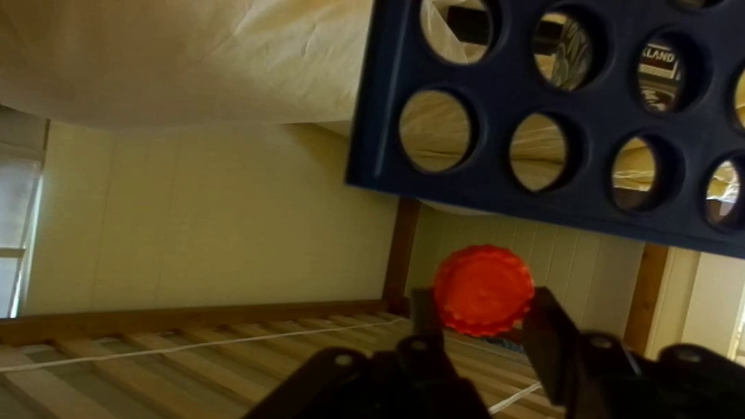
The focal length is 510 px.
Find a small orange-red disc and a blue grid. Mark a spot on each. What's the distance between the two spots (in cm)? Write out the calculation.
Small orange-red disc: pixel (483, 290), depth ≈ 15.7 cm
Blue grid: pixel (598, 104), depth ≈ 15.8 cm
Difference in the image plane ≈ 6.7 cm
Depth difference = 15.8 − 15.7 = 0.1 cm
Straight-line distance = √(difference in the image plane² + depth difference²) = √(6.7² + 0.1²) = 6.7 cm
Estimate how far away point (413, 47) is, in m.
0.143
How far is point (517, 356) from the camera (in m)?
1.647
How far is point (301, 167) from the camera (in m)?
1.734
